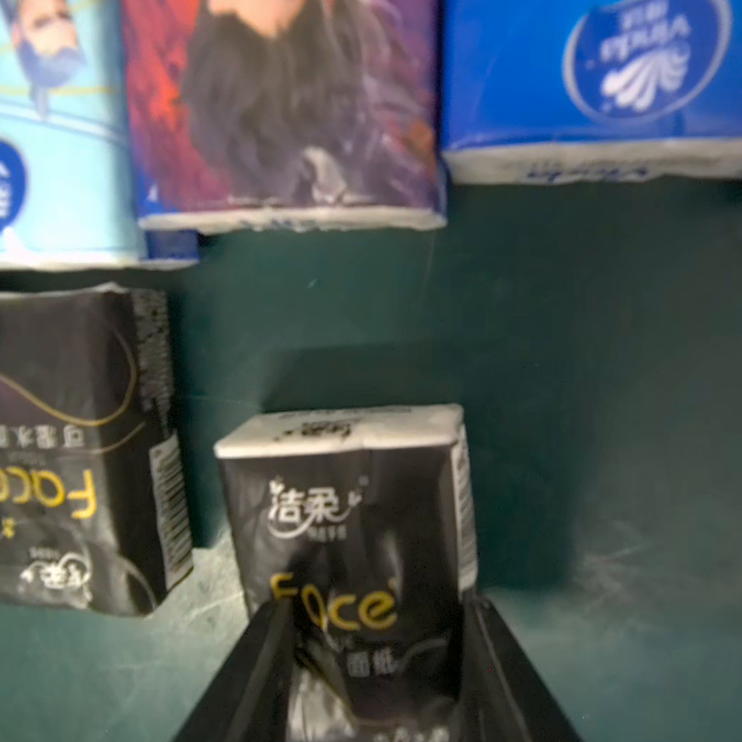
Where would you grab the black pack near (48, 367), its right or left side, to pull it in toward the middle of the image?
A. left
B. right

B.

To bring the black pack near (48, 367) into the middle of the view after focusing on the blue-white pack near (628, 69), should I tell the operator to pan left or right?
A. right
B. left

B.

